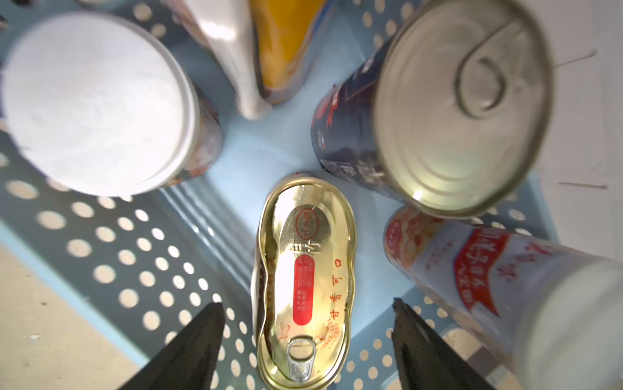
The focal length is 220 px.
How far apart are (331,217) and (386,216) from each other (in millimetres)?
81

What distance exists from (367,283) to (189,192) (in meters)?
0.175

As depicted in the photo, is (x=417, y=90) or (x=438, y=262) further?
(x=438, y=262)

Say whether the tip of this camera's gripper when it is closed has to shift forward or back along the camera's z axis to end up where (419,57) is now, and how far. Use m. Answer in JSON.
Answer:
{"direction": "back", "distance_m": 0.021}

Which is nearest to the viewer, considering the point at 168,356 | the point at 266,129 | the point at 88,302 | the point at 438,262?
the point at 168,356

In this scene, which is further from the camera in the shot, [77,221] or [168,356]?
[77,221]

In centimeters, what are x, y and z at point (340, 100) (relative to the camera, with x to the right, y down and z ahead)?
(1.6, -4.2, 10.7)

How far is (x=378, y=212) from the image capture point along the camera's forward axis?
0.203m

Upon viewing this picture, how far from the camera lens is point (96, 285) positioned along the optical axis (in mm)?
95

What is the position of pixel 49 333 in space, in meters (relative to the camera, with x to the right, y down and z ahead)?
(-0.196, 0.099, 0.165)

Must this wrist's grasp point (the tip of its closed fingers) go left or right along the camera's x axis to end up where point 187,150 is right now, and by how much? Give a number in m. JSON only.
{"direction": "left", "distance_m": 0.054}

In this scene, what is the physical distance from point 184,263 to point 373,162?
0.142 metres

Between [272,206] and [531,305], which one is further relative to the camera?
[272,206]

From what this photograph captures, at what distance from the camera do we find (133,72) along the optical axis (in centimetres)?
8.8

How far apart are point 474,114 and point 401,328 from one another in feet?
0.274

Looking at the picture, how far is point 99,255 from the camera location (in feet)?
0.339

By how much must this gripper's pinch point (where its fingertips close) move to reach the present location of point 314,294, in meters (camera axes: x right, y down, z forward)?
(0.004, 0.014, 0.054)

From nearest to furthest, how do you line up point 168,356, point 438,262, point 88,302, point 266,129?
point 168,356 → point 88,302 → point 438,262 → point 266,129

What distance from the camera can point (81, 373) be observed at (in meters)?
0.174

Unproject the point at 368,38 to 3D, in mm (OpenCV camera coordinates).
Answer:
(48, -113, 172)

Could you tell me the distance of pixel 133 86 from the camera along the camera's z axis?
0.088m

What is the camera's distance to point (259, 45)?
0.070m

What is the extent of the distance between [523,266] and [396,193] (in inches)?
2.95

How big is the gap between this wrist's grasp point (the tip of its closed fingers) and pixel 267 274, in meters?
0.055

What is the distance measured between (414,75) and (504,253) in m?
0.100

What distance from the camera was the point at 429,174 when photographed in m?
0.082

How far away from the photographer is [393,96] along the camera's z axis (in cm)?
7.5
